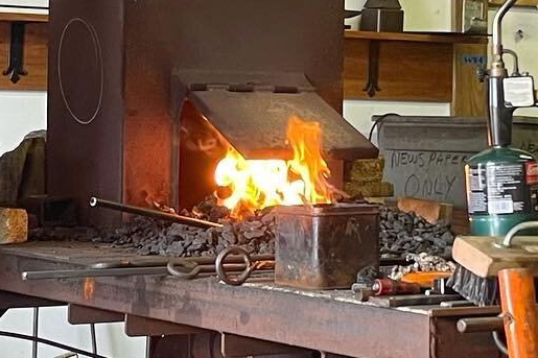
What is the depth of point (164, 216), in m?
2.828
